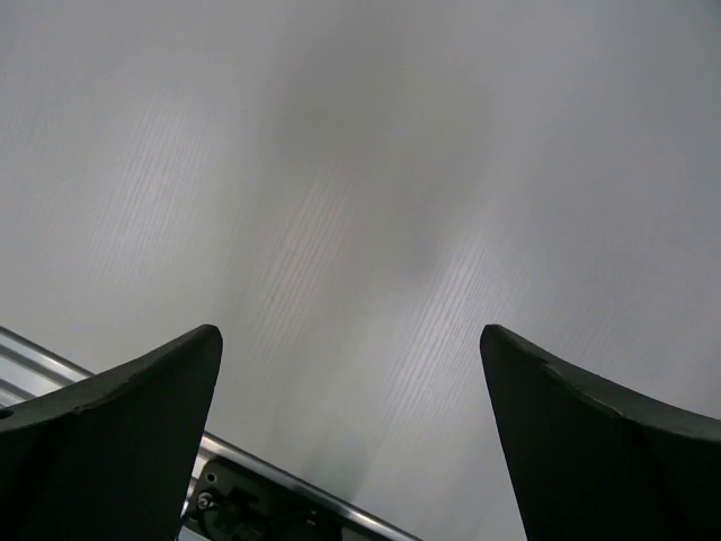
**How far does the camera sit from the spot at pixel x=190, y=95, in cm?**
33.1 cm

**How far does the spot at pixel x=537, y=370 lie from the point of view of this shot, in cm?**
10.5 cm

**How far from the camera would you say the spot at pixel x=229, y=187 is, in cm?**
34.1 cm

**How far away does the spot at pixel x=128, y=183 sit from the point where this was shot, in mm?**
349 mm

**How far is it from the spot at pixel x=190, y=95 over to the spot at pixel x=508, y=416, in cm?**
32.0 cm

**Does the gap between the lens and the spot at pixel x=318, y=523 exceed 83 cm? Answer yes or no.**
no

